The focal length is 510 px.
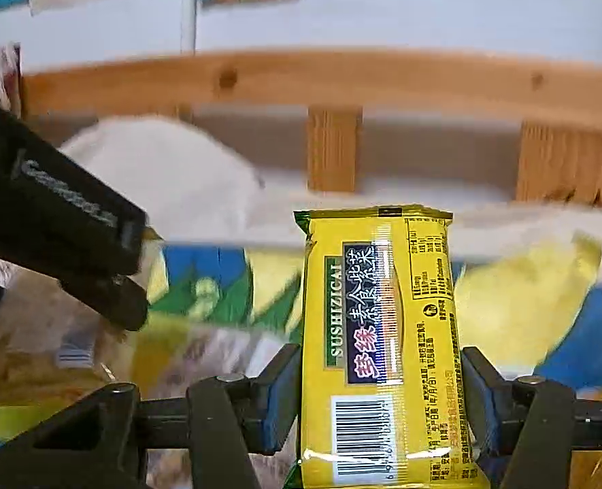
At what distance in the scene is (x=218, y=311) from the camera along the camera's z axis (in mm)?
347

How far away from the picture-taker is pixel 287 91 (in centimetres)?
45.2

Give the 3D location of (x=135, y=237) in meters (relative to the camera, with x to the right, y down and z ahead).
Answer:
(-0.046, -0.002, 0.136)

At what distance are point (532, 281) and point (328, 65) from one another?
0.864 ft

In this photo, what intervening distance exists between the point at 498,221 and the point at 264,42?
1.051ft

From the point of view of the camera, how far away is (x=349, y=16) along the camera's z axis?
47.8 centimetres

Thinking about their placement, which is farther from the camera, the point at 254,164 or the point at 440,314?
the point at 254,164

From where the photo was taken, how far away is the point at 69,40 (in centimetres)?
61.3

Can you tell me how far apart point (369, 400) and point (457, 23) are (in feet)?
1.39

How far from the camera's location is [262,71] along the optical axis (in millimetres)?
457

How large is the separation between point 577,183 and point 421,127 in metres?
0.15

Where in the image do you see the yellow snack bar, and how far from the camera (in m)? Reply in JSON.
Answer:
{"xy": [383, 345], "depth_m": 0.140}

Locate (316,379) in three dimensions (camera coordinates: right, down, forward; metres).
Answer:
(0.004, 0.037, 0.137)

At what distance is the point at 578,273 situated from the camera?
0.857 feet

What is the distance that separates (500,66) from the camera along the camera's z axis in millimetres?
377

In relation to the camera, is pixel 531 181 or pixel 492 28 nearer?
pixel 531 181

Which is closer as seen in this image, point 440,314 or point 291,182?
point 440,314

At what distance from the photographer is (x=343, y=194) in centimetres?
45.6
